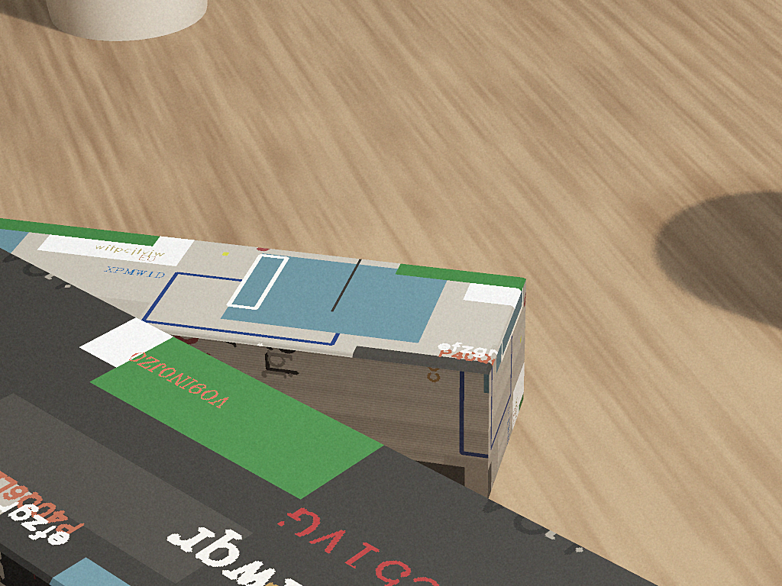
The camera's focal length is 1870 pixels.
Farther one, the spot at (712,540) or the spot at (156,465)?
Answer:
The spot at (712,540).
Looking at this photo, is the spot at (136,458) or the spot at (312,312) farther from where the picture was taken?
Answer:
The spot at (312,312).
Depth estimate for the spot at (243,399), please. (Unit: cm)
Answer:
33.3 centimeters.
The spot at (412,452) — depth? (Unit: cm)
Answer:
44.8 centimeters.
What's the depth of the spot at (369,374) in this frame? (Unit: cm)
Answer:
44.0 centimeters.
